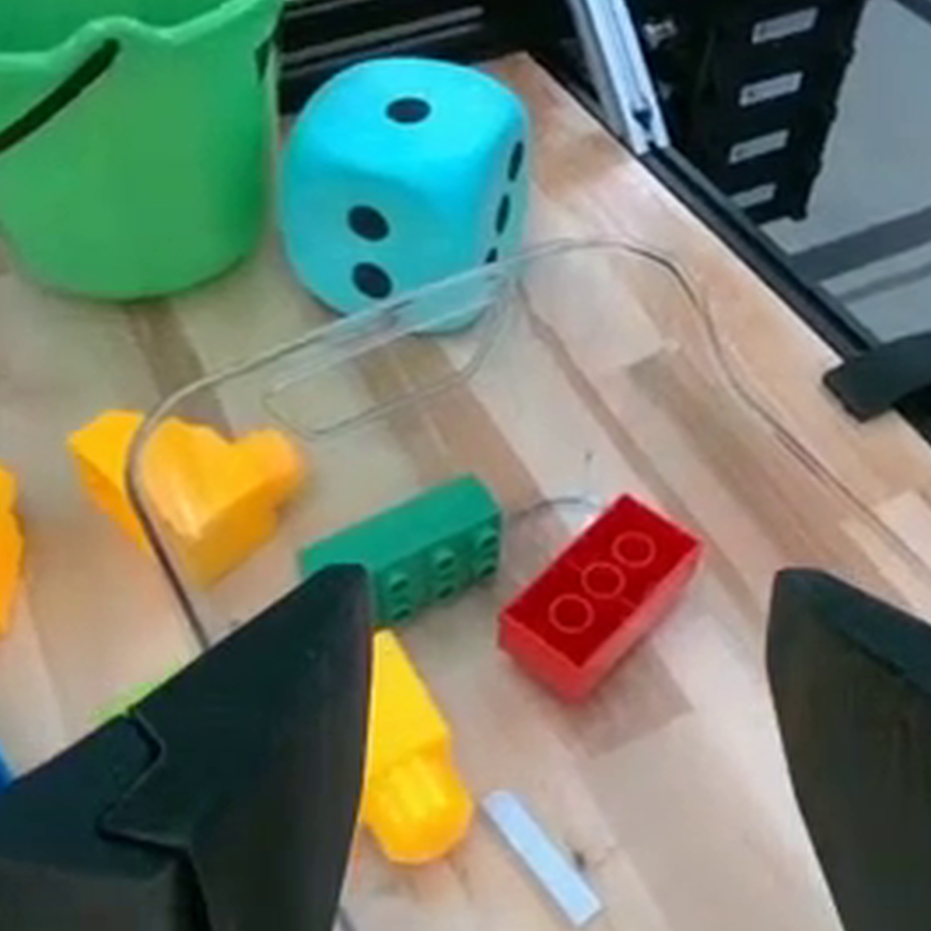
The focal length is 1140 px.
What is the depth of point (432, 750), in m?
0.310
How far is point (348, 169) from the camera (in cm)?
41.7
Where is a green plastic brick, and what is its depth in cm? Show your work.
Pixel: (428, 544)
Edges: (387, 513), (430, 605)
Apparent size = sqrt((430 - 387)^2 + (605 - 513)^2) = 102 px
True size: about 3.4 cm
Distance from the camera = focal length * true size / apparent size = 1140 * 3.4 / 102 = 38.0 cm
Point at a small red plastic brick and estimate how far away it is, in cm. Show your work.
Pixel: (600, 596)
Edges: (560, 553), (641, 634)
Apparent size = sqrt((641 - 560)^2 + (634 - 553)^2) = 115 px
True size: about 3.6 cm
Distance from the camera = focal length * true size / apparent size = 1140 * 3.6 / 115 = 35.7 cm
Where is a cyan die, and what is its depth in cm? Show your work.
Pixel: (407, 148)
Edges: (281, 215), (528, 127)
Apparent size = sqrt((528 - 281)^2 + (215 - 127)^2) = 262 px
True size: about 10.2 cm
Distance from the camera = focal length * true size / apparent size = 1140 * 10.2 / 262 = 44.4 cm
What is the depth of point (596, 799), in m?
0.335
